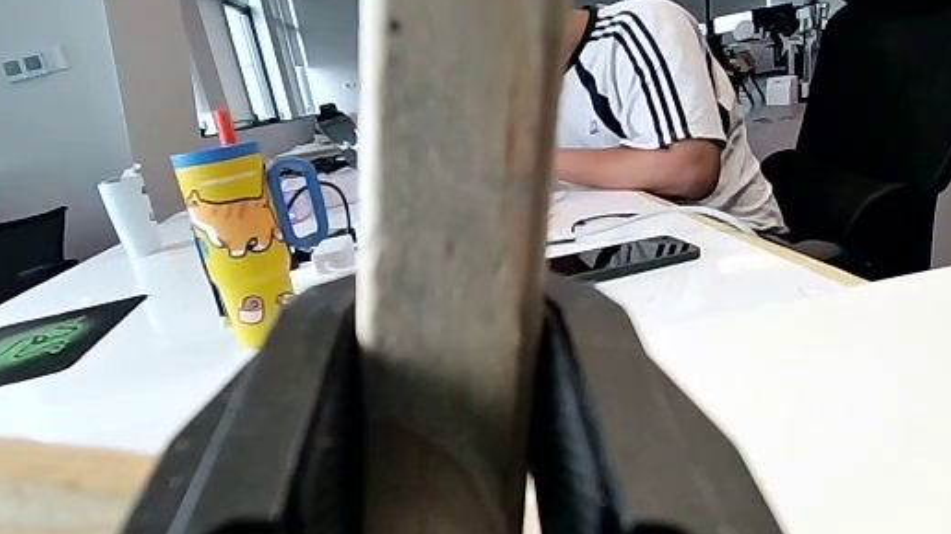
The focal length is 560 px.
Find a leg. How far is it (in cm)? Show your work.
Pixel: (454, 166)
Opposite edges: (363, 238), (543, 242)
Size in pixels = √((543 - 363)² + (242 - 238)²) = 180 px
Real size ≈ 2.2 cm
Distance from the camera = focal length · real size / size in pixels = 560 · 2.2 / 180 = 6.8 cm
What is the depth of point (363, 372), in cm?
7.0
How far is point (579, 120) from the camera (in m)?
1.103
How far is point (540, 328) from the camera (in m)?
0.071
